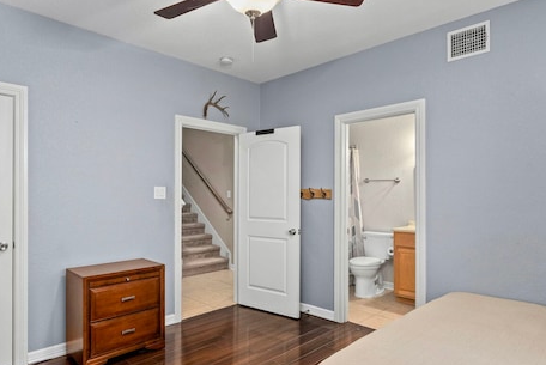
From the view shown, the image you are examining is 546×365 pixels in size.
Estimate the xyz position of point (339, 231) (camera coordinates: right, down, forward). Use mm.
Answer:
(649, 489, 3673)

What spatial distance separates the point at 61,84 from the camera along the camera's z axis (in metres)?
2.84

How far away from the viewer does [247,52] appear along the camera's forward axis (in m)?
3.52

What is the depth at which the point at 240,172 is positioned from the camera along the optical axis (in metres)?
4.23

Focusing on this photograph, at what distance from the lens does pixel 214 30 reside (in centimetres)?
304

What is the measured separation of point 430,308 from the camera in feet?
7.68

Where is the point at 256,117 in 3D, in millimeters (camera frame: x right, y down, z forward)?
(-207, -781, 4474)

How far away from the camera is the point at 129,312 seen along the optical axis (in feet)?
8.93

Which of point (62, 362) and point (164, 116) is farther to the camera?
point (164, 116)

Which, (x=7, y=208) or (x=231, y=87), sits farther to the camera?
(x=231, y=87)

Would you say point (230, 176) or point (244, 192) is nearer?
point (244, 192)

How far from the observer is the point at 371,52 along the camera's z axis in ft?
11.5

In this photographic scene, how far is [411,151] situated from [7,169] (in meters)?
4.39

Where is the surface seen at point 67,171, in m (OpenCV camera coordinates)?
(-1.65, -0.09, 2.85)

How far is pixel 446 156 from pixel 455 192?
294 mm

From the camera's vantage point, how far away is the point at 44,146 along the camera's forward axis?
2732 mm

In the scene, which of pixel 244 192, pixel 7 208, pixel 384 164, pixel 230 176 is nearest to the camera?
pixel 7 208

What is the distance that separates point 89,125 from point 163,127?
0.70m

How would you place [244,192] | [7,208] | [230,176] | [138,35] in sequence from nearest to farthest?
[7,208] < [138,35] < [244,192] < [230,176]

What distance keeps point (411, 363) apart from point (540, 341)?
0.77 m

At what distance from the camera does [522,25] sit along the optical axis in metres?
2.68

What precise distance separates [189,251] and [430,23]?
456 cm

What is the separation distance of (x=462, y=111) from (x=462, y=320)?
5.22ft
